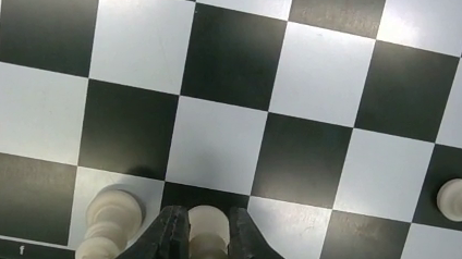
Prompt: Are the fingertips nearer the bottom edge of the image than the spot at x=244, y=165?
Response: Yes.

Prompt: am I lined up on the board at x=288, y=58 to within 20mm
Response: No

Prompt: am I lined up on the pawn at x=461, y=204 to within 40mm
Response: No

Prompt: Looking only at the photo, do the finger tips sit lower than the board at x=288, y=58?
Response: Yes.

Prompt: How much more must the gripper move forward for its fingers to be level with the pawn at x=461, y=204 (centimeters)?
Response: 1.5cm along the approach axis.

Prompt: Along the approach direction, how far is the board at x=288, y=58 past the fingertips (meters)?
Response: Close to 0.050m.

